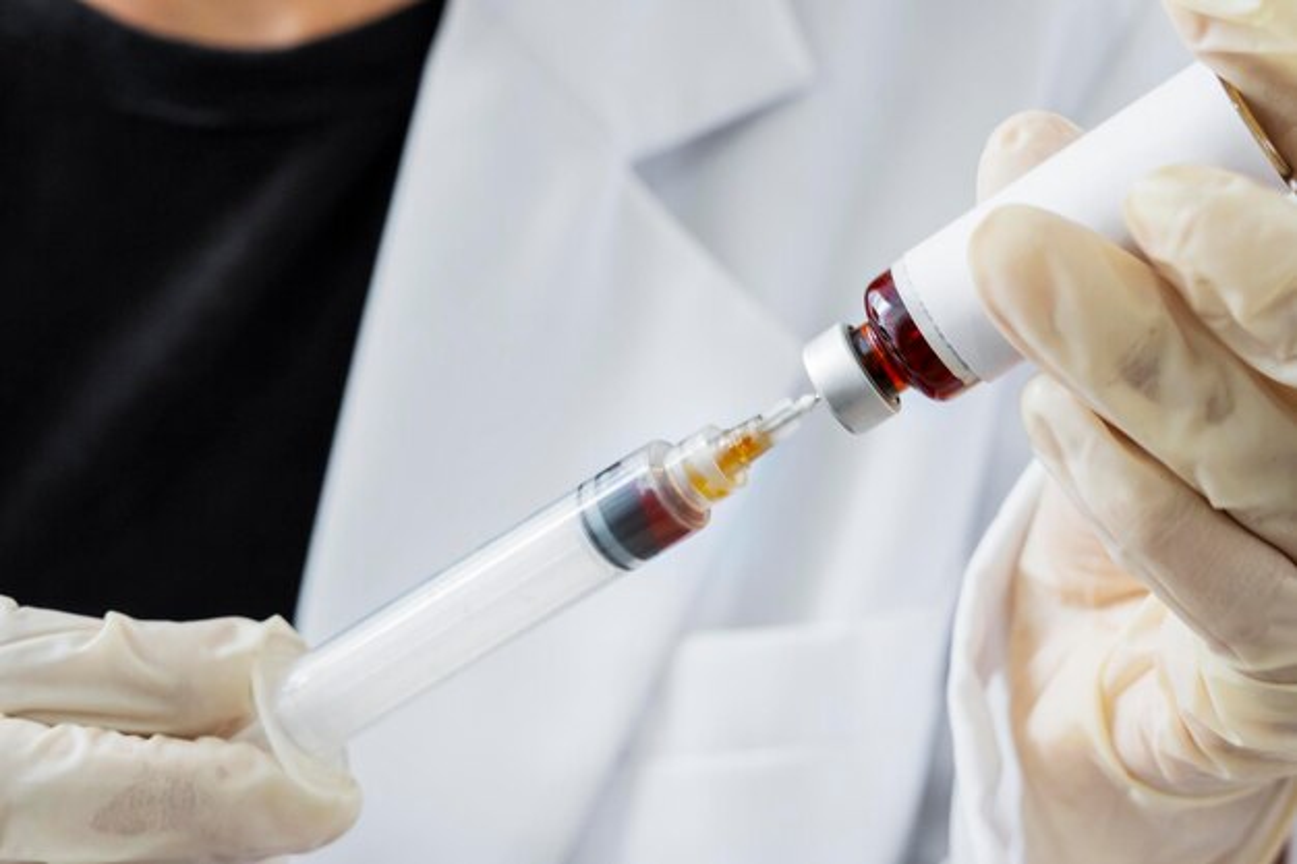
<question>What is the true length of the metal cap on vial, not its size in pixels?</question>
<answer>0.013 m.</answer>
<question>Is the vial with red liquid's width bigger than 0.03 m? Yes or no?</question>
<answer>No.</answer>
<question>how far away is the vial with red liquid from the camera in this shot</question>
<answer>0.317 m.</answer>
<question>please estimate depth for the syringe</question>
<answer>0.356 m.</answer>
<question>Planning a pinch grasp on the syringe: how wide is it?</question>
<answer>0.012 m.</answer>
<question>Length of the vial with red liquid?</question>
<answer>0.061 m.</answer>
